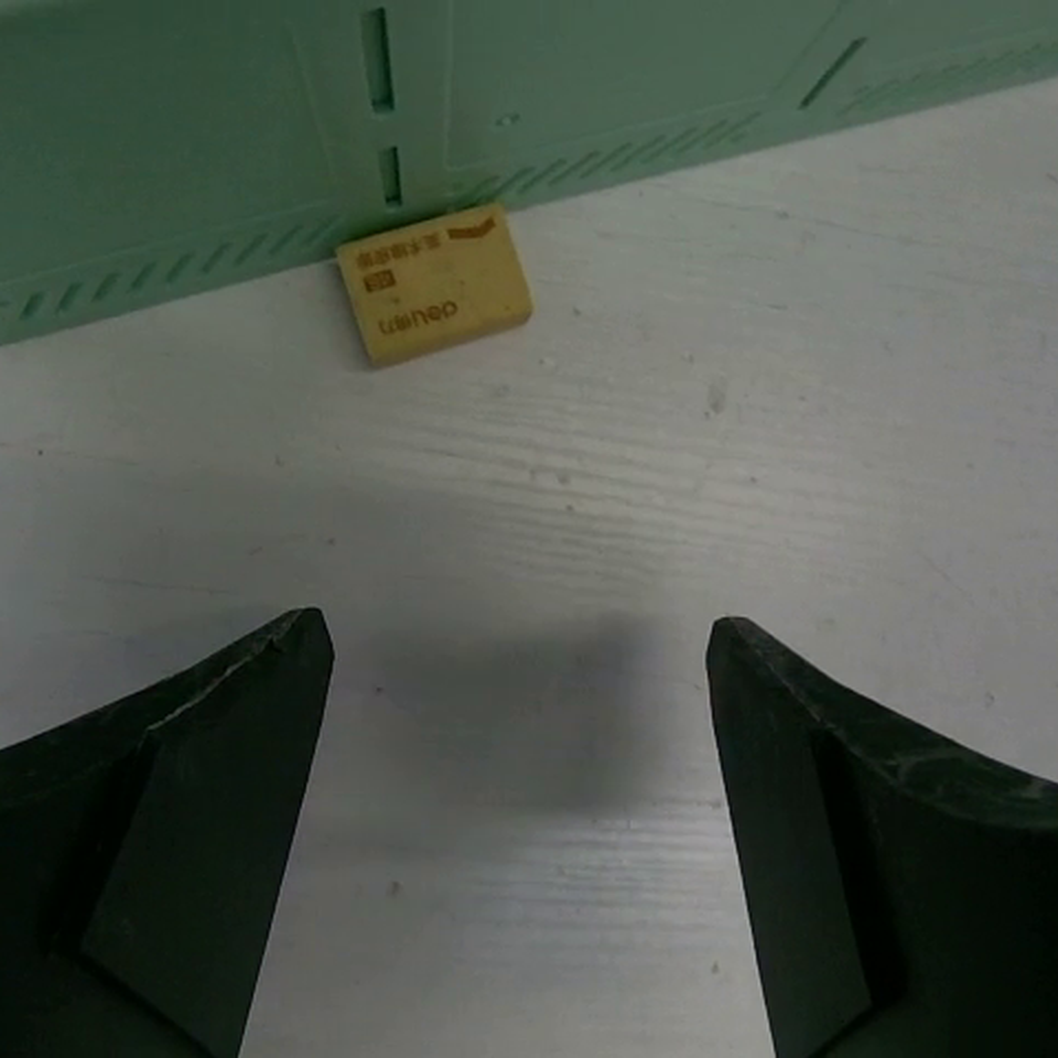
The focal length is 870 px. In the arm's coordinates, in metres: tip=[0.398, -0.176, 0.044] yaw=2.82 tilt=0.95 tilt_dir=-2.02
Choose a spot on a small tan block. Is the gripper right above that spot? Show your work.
Small tan block: pixel (433, 285)
Spot straight below the gripper: (498, 627)
Error right in the image ≈ -0.014 m
Error up in the image ≈ 0.064 m
Image right, in the arm's axes = (cos(yaw), sin(yaw)) = (cos(2.82), sin(2.82)) = (-0.949, 0.316)
Image up, in the arm's axes = (-sin(yaw), cos(yaw)) = (-0.316, -0.949)
Move = error right · image right + error up · image up = -0.014 · (-0.949, 0.316) + 0.064 · (-0.316, -0.949) = (-0.007, -0.065) m
Target = tip + move = (0.398, -0.176) + (-0.007, -0.065) = (0.391, -0.241) m
Length of the move = √((-0.007)² + (-0.065)²) = 0.065 m
Lined up (within 0.02 m)? 0.065 ≥ 0.02, so no
